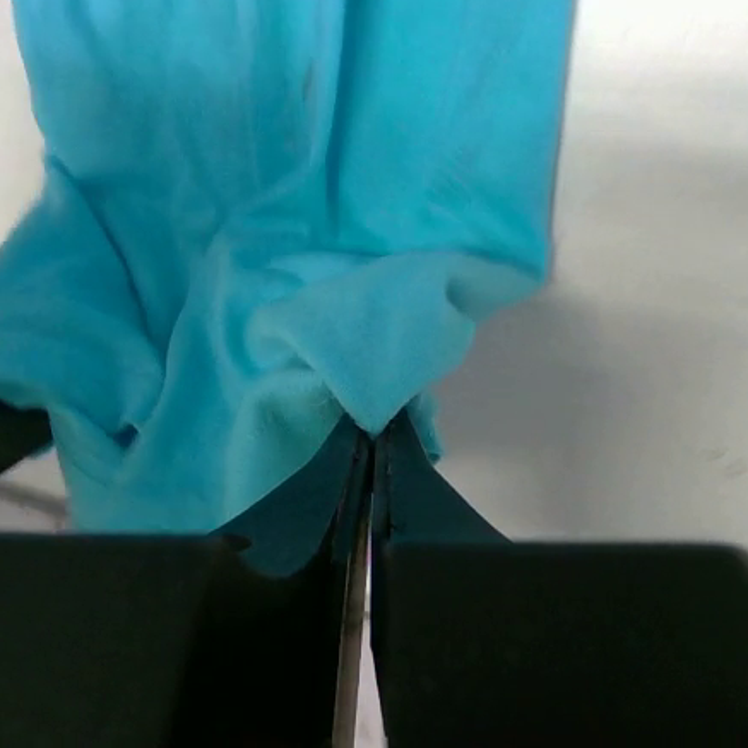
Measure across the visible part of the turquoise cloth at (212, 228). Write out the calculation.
Actual size ≈ 16.6 cm
Edges: (16, 228), (548, 228)
Size in pixels = 548 - 16 = 532 px
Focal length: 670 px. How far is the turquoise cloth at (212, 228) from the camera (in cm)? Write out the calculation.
Distance from the camera = focal length * actual size / size in pixels = 670 * 16.6 / 532 = 20.9 cm
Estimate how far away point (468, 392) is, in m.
0.230
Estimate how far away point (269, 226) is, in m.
0.217
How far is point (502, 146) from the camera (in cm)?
19.0
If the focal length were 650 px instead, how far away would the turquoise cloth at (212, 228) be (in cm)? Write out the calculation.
Distance from the camera = focal length * actual size / size in pixels = 650 * 16.6 / 532 = 20.3 cm
